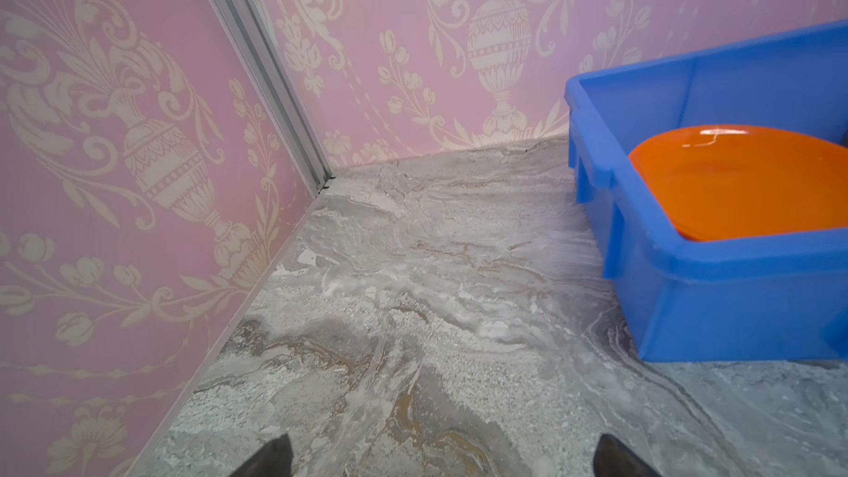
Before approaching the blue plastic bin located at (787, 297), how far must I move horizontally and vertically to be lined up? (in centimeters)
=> Right: 15.5 cm; up: 1.6 cm
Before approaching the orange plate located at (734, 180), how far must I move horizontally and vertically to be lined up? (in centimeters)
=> Right: 22.5 cm; up: 4.0 cm
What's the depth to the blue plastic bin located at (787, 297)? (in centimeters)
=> 14.0 cm
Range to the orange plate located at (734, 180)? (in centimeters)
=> 23.9 cm
